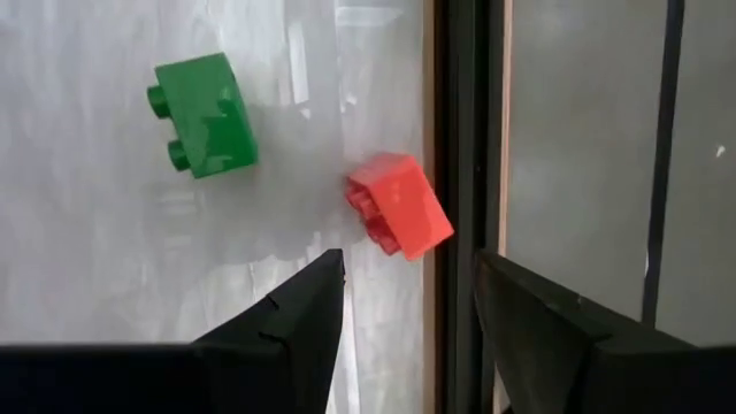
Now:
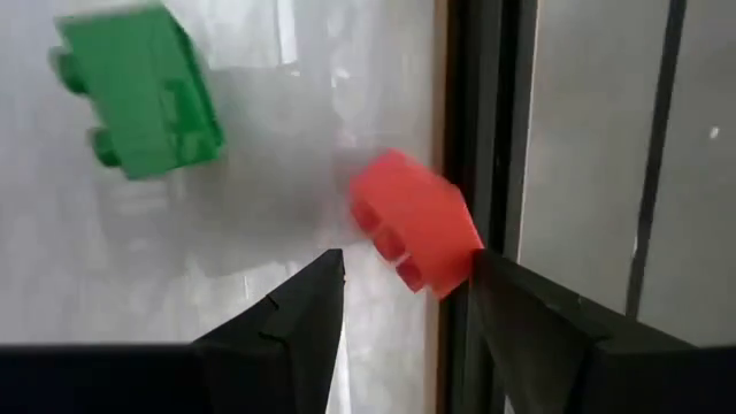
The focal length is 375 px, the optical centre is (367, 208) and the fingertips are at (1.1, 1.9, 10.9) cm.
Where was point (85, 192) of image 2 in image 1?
[148, 192]
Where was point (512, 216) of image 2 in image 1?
[491, 215]
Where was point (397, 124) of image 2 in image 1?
[394, 139]
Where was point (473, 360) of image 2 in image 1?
[465, 343]
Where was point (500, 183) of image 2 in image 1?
[480, 186]
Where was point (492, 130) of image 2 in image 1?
[471, 143]
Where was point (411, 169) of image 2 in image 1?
[399, 167]
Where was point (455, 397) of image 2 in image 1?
[450, 375]
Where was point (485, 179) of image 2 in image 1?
[467, 184]
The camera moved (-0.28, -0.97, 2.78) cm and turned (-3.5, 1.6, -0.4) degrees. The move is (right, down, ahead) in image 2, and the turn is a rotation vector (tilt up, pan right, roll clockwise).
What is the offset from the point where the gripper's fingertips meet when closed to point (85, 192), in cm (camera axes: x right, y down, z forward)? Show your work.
Match in image 1: (148, 192)
Lens distortion: small
With the camera's turn undone = (148, 192) rotated by (3.5, -1.6, 0.4) degrees = (133, 167)
Disparity in x = 133 - 85 = 48 px
Pixels from centre = 133 - 367 = -234 px
Depth = (focal length · move right - pixels from centre · move ahead) / disparity = (375 · (-0.28) - (-234) · 2.78) / 48 = (-105 - (-650.52)) / 48 = 545.52 / 48 = 11.4 cm
Right of the camera = (x - centre x) · depth / focal length = (85 - 367) · 11.4 / 375 = -8.6 cm
Down from the camera = (y - centre y) · depth / focal length = (192 - 208) · 11.4 / 375 = -0.5 cm
From the fingertips = (right, down, depth) - fingertips = (-8.6, -0.5, 11.4) - (1.1, 1.9, 10.9) = (-9.7, -2.4, 0.5) cm
Would the fingertips close on that exact spot? no
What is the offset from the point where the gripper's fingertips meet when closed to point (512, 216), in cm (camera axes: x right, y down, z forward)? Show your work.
Match in image 1: (491, 215)
Lens distortion: small
With the camera's turn undone = (491, 215) rotated by (3.5, -1.6, 0.4) degrees = (480, 193)
Disparity in x = 480 - 512 = -32 px
Pixels from centre = 480 - 367 = 113 px
Depth = (focal length · move right - pixels from centre · move ahead) / disparity = (375 · (-0.28) - 113 · 2.78) / (-32) = (-105 - 314.14) / (-32) = -419.14 / (-32) = 13.1 cm
Right of the camera = (x - centre x) · depth / focal length = (512 - 367) · 13.1 / 375 = 5.1 cm
Down from the camera = (y - centre y) · depth / focal length = (216 - 208) · 13.1 / 375 = 0.3 cm
From the fingertips = (right, down, depth) - fingertips = (5.1, 0.3, 13.1) - (1.1, 1.9, 10.9) = (4.0, -1.6, 2.2) cm
Would the fingertips close on that exact spot? no
